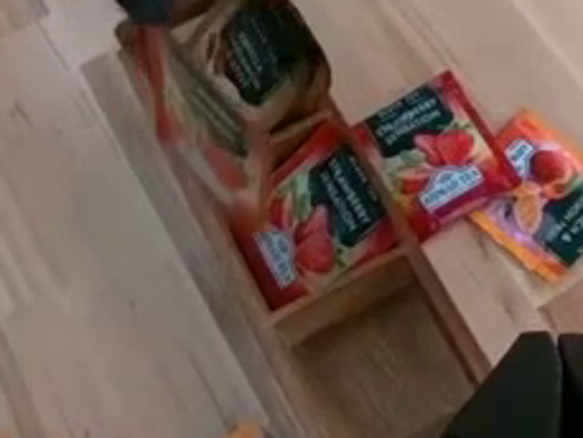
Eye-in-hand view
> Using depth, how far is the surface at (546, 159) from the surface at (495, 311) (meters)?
The Euclidean distance from the surface at (546, 159) to the surface at (495, 311) measures 0.084 meters.
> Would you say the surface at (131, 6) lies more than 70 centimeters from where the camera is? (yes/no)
no
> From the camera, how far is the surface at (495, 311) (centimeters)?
The surface at (495, 311) has a depth from the camera of 38.7 centimeters.
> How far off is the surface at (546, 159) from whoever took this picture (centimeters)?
The z-distance from the camera to the surface at (546, 159) is 40.5 centimeters.
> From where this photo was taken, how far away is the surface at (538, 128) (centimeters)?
From the viewpoint of this photo, the surface at (538, 128) is 41.5 centimeters away.
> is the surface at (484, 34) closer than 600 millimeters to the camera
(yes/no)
yes
